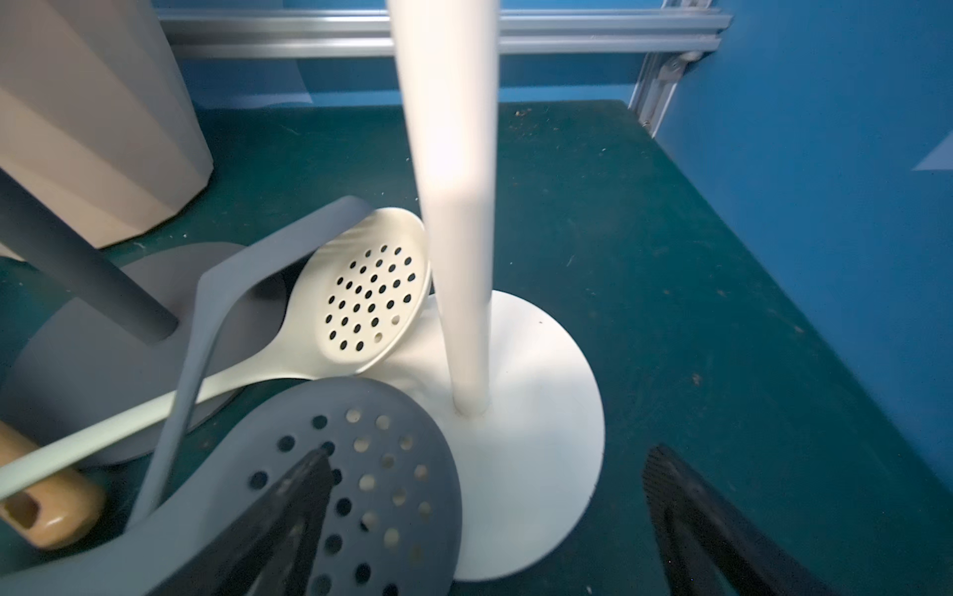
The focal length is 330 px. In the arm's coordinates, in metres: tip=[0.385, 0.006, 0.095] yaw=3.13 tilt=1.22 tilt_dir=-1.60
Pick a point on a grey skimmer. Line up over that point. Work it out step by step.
Grey skimmer: at (360, 463)
Spot straight below the gripper: (472, 521)
Error right in the picture ≈ -0.045 m
Error up in the picture ≈ 0.011 m
Picture right, in the arm's axes = (cos(yaw), sin(yaw)) = (cos(3.13), sin(3.13)) = (-1.000, 0.012)
Picture up, in the arm's axes = (-sin(yaw), cos(yaw)) = (-0.012, -1.000)
Move = error right · picture right + error up · picture up = -0.045 · (-1.000, 0.012) + 0.011 · (-0.012, -1.000) = (0.045, -0.012) m
New position = tip + move = (0.385, 0.006) + (0.045, -0.012) = (0.430, -0.006) m
Distance to move = √(0.045² + (-0.012)²) = 0.047 m
Lined up to begin with (within 0.02 m)? 0.047 ≥ 0.02, so no
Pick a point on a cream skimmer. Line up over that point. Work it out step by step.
Cream skimmer: at (372, 300)
Spot straight below the gripper: (472, 521)
Error right in the picture ≈ -0.059 m
Error up in the picture ≈ 0.092 m
Picture right, in the arm's axes = (cos(yaw), sin(yaw)) = (cos(3.13), sin(3.13)) = (-1.000, 0.012)
Picture up, in the arm's axes = (-sin(yaw), cos(yaw)) = (-0.012, -1.000)
Move = error right · picture right + error up · picture up = -0.059 · (-1.000, 0.012) + 0.092 · (-0.012, -1.000) = (0.058, -0.093) m
New position = tip + move = (0.385, 0.006) + (0.058, -0.093) = (0.443, -0.087) m
Distance to move = √(0.058² + (-0.093)²) = 0.110 m
Lined up to begin with (within 0.02 m)? 0.110 ≥ 0.02, so no
